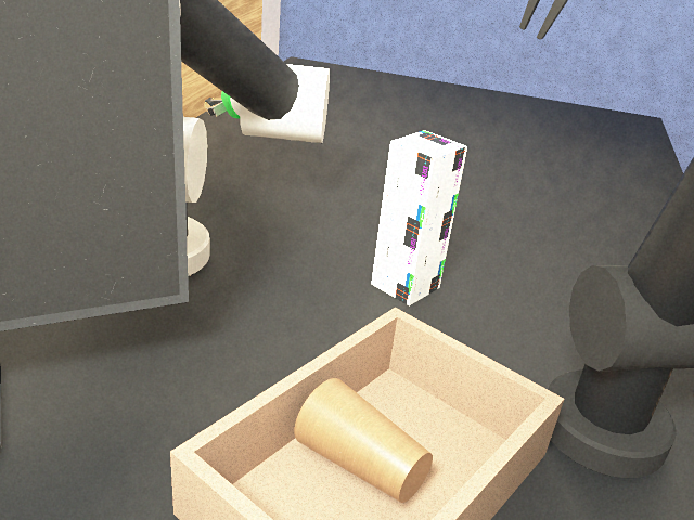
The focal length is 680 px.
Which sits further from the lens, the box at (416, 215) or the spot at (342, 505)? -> It's the box at (416, 215).
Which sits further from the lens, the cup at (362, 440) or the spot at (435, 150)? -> It's the spot at (435, 150).
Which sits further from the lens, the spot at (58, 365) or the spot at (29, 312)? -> It's the spot at (58, 365).
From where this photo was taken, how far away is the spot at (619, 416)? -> Depth: 25.7 inches.
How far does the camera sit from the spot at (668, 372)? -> It's roughly 24.8 inches from the lens.
